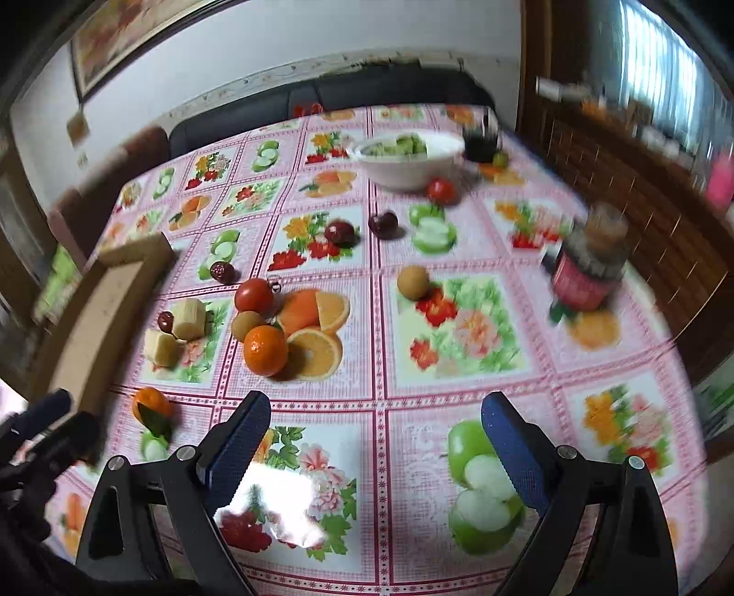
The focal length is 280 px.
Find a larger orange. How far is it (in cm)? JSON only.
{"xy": [265, 350], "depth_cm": 17.7}
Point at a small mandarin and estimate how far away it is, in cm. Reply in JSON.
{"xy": [152, 404], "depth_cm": 16.0}
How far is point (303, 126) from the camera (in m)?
0.44
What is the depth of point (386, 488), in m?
0.14
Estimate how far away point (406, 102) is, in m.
1.12
